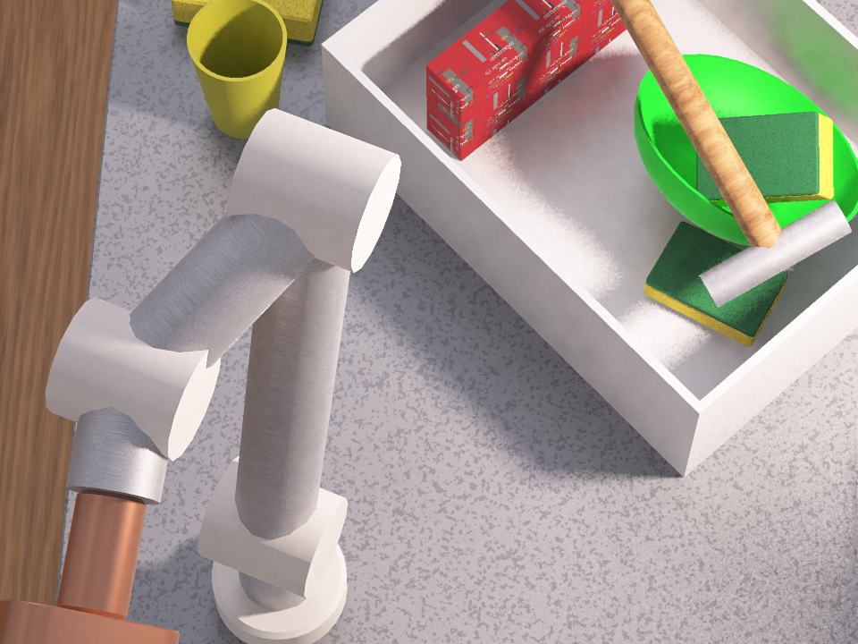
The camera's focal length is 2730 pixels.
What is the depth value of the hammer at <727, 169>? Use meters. 1.96 m
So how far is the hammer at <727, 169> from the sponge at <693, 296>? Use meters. 0.13 m
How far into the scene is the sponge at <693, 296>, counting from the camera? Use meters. 2.05 m
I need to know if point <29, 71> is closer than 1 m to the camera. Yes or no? no
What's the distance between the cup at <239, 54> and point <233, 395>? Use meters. 0.27 m
